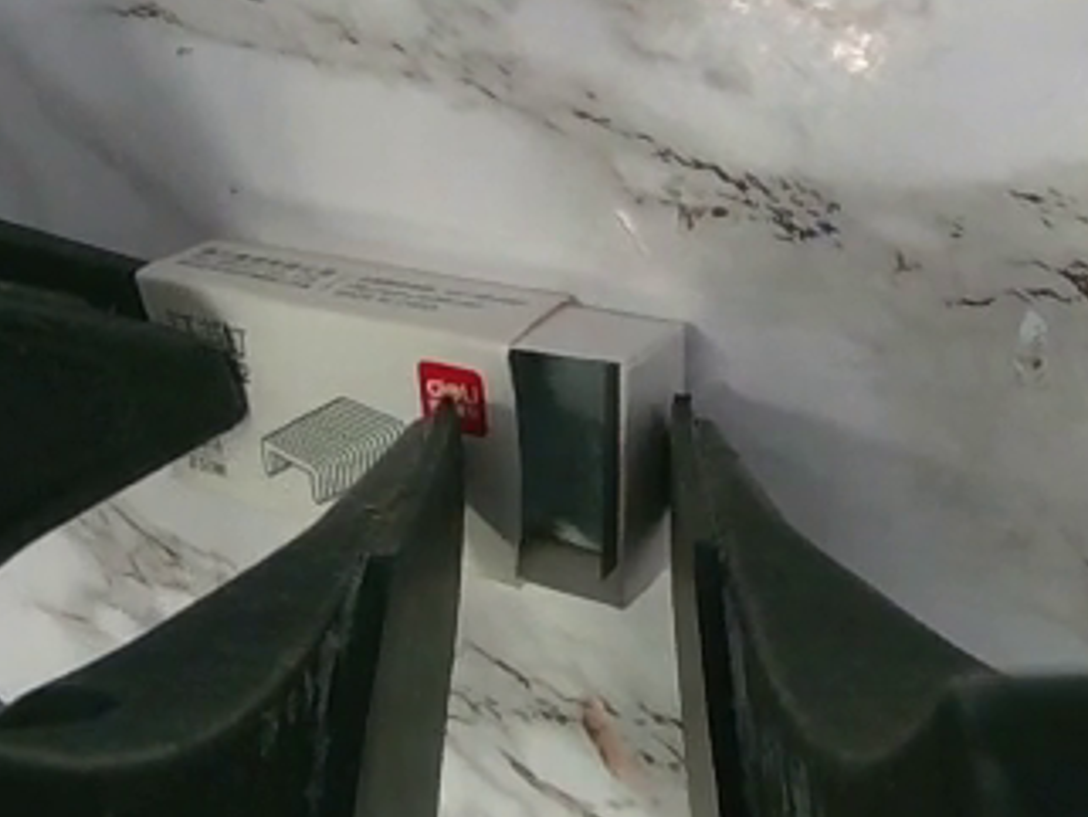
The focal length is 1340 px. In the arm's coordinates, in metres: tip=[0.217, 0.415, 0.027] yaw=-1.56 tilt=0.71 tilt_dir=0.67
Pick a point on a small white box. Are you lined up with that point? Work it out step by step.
Small white box: at (350, 350)
Where the gripper would land if lowered vertically: (564, 450)
Gap right in the picture ≈ -0.025 m
Gap up in the picture ≈ 0.009 m
Picture right, in the arm's axes = (cos(yaw), sin(yaw)) = (cos(-1.56), sin(-1.56)) = (0.011, -1.000)
Picture up, in the arm's axes = (-sin(yaw), cos(yaw)) = (1.000, 0.011)
Move = gap right × picture right + gap up × picture up = -0.025 × (0.011, -1.000) + 0.009 × (1.000, 0.011) = (0.009, 0.025) m
New position = tip + move = (0.217, 0.415) + (0.009, 0.025) = (0.226, 0.440) m
Length of the move = √(0.009² + 0.025²) = 0.027 m
Lined up (within 0.02 m)? 0.027 ≥ 0.02, so no
